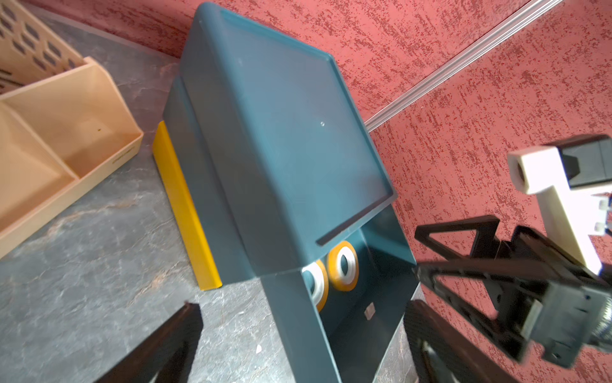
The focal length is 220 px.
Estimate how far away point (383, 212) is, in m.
0.289
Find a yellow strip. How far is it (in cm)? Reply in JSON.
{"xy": [179, 196], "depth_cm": 26.4}
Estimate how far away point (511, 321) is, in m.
0.149
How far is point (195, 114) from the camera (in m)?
0.205
